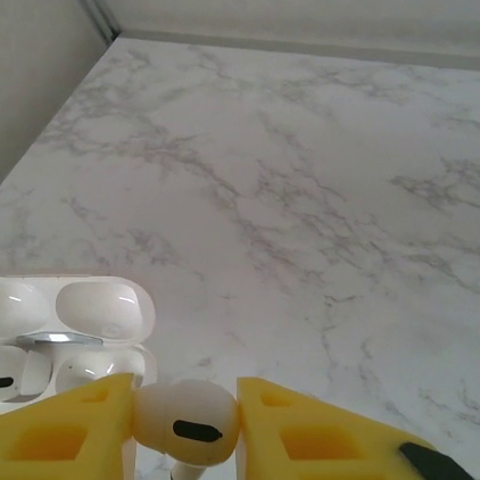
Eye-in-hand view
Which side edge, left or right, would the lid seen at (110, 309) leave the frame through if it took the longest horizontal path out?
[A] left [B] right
B
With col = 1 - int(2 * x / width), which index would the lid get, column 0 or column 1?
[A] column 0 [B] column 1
B
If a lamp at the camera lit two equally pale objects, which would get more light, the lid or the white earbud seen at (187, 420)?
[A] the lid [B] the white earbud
B
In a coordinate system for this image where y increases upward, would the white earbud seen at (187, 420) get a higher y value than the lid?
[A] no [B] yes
A
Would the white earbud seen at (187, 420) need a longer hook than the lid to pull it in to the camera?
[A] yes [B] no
B
